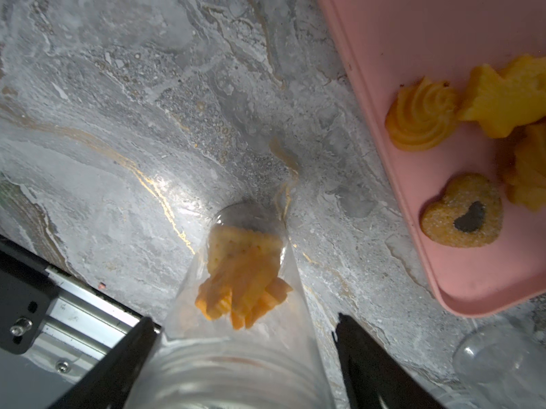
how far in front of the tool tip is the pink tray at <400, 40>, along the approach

Roughly 0.096 m.

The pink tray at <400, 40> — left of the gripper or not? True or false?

False.

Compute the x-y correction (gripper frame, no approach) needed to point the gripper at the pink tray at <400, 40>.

0.087 m right, 0.106 m up.

